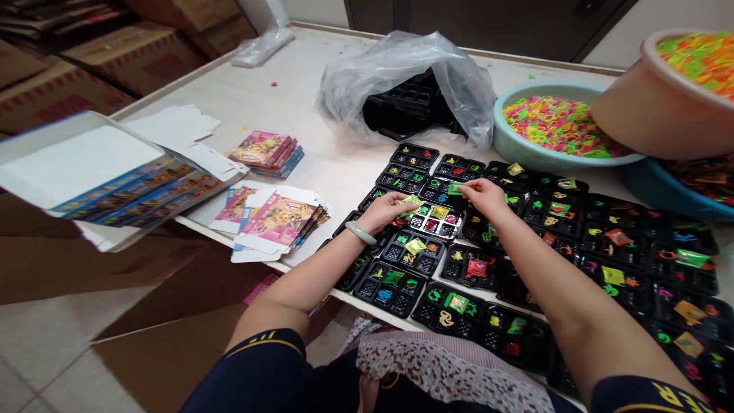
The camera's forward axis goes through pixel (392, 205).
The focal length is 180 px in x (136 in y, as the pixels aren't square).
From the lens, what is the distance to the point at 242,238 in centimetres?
37.9

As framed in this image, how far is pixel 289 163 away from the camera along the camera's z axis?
0.481 metres

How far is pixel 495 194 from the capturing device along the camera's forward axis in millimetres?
336

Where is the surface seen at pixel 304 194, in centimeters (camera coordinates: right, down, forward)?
(-20.0, -3.2, 41.7)

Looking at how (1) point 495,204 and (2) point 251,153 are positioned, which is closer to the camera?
(1) point 495,204

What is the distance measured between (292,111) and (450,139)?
0.546 meters

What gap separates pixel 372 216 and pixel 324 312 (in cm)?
89.0

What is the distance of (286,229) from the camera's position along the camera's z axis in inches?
14.96

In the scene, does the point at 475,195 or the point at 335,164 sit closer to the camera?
the point at 475,195

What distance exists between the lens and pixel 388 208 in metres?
0.321

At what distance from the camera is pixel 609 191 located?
1.428 feet

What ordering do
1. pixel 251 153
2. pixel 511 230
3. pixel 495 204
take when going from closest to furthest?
pixel 511 230 → pixel 495 204 → pixel 251 153

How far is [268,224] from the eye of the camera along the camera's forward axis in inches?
15.15

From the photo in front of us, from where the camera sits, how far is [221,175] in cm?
46.4

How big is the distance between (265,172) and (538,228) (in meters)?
0.690

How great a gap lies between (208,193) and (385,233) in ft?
1.495

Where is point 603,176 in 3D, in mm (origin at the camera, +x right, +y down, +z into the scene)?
(507, -91, 437)

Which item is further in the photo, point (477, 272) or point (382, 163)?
point (382, 163)

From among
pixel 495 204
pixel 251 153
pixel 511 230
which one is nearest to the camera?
pixel 511 230

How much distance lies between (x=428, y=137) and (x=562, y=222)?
1.395 feet

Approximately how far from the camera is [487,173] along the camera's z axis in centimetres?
46.5

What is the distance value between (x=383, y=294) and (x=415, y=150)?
463 millimetres

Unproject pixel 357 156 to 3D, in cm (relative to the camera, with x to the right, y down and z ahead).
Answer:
(-9.5, -17.7, 50.6)
